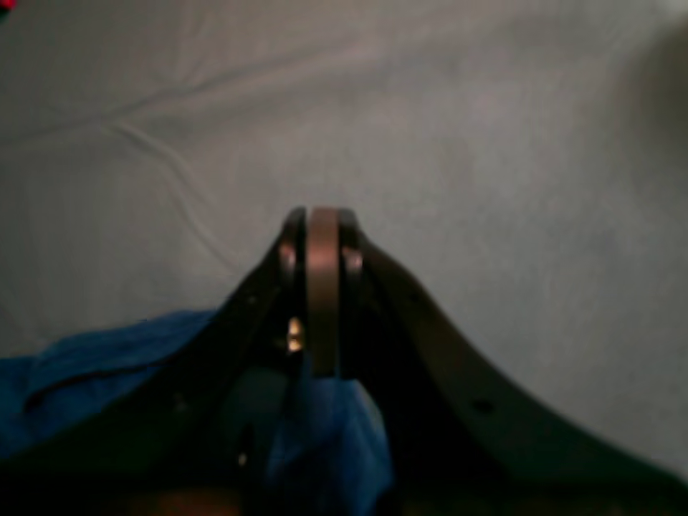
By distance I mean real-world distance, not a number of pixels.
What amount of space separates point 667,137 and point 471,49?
100mm

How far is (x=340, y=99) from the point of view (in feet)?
0.741

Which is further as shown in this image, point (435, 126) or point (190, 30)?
point (190, 30)

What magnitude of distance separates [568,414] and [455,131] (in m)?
0.138

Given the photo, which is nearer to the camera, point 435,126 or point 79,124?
point 435,126

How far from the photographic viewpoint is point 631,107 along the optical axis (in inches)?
7.04

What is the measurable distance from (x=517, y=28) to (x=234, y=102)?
0.547 ft

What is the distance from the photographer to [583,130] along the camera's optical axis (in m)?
0.182

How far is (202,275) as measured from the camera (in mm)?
225

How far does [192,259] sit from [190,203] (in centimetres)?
3.6

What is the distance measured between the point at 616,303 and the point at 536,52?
12.7 cm

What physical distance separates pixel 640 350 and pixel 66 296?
0.317 m

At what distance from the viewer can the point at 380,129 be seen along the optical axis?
0.214 metres

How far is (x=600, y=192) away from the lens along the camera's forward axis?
174 millimetres

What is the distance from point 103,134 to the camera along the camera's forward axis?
0.915 ft

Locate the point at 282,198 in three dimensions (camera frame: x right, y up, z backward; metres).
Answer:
(-0.035, 0.033, -0.221)

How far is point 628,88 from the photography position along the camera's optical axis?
18.1 cm

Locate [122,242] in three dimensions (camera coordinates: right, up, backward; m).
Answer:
(-0.143, 0.010, -0.249)

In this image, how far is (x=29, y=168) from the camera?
29.7 centimetres

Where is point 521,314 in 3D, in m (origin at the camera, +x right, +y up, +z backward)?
(0.077, -0.025, -0.173)
